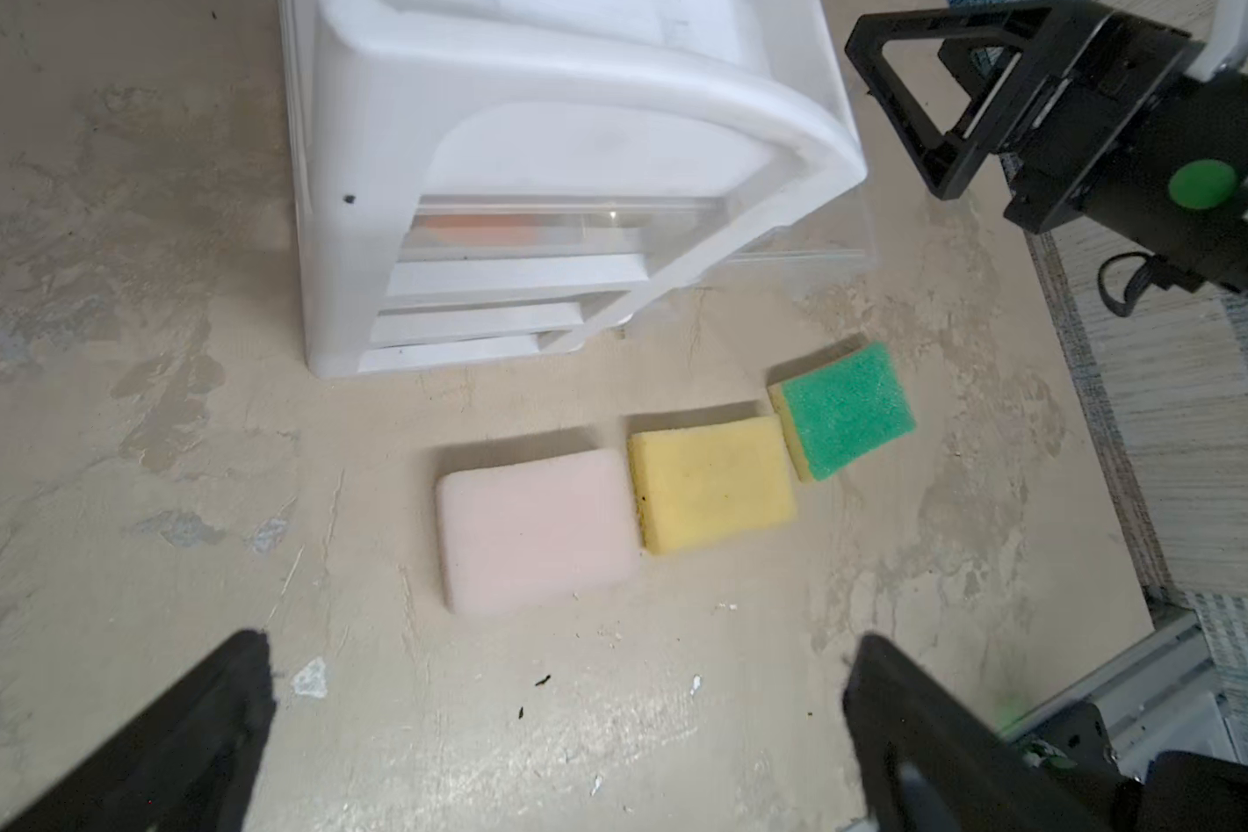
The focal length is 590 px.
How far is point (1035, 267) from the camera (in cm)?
67.0
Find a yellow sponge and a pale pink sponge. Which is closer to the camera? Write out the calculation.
Yellow sponge: at (714, 476), depth ≈ 38.6 cm
Pale pink sponge: at (538, 524), depth ≈ 35.1 cm
Depths: 35.1 < 38.6
Closer to the camera: pale pink sponge
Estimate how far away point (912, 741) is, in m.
0.080
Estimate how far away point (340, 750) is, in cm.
29.0
